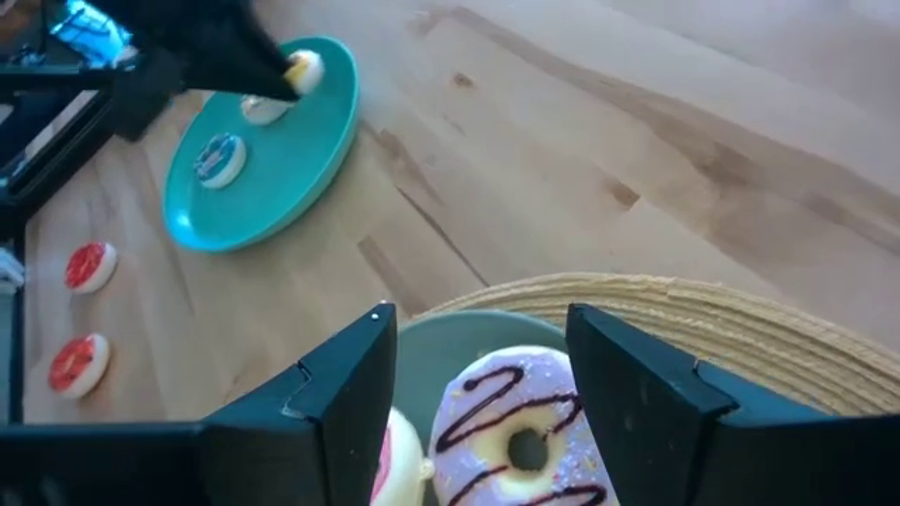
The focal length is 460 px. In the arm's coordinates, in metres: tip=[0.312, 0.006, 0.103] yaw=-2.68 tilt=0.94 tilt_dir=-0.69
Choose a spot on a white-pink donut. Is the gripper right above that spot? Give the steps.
White-pink donut: pixel (511, 395)
Spot straight below the gripper: (598, 400)
Error right in the image ≈ -0.027 m
Error up in the image ≈ 0.000 m
Image right, in the arm's axes = (cos(yaw), sin(yaw)) = (cos(-2.68), sin(-2.68)) = (-0.895, -0.445)
Image up, in the arm's axes = (-sin(yaw), cos(yaw)) = (0.445, -0.895)
Move = error right · image right + error up · image up = -0.027 · (-0.895, -0.445) + 0.000 · (0.445, -0.895) = (0.024, 0.012) m
New position = tip + move = (0.312, 0.006) + (0.024, 0.012) = (0.336, 0.018) m
Length of the move = √(0.024² + 0.012²) = 0.027 m
Lined up (within 0.02 m)? 0.027 ≥ 0.02, so no
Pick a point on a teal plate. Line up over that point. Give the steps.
Teal plate: pixel (222, 218)
Spot straight below the gripper: (598, 400)
Error right in the image ≈ -0.266 m
Error up in the image ≈ 0.156 m
Image right, in the arm's axes = (cos(yaw), sin(yaw)) = (cos(-2.68), sin(-2.68)) = (-0.895, -0.445)
Image up, in the arm's axes = (-sin(yaw), cos(yaw)) = (0.445, -0.895)
Move = error right · image right + error up · image up = -0.266 · (-0.895, -0.445) + 0.156 · (0.445, -0.895) = (0.307, -0.021) m
New position = tip + move = (0.312, 0.006) + (0.307, -0.021) = (0.619, -0.015) m
Length of the move = √(0.307² + (-0.021)²) = 0.308 m
Already lined up (within 0.02 m)? 0.308 ≥ 0.02, so no
